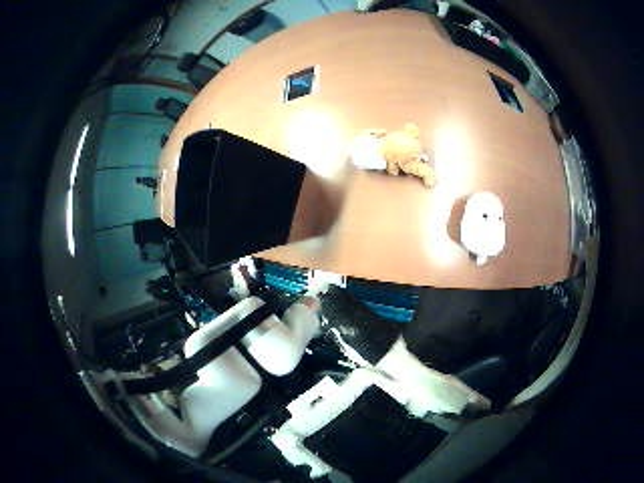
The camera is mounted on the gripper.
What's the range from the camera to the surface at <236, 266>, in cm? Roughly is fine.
~142 centimeters
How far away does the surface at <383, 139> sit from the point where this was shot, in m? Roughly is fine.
~0.28 meters
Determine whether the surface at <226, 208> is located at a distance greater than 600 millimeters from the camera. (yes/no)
No
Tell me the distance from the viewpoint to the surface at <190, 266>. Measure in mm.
~3187 millimeters
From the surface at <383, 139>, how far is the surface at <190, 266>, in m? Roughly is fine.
~4.66 meters
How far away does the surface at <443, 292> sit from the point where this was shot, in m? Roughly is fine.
~0.89 meters
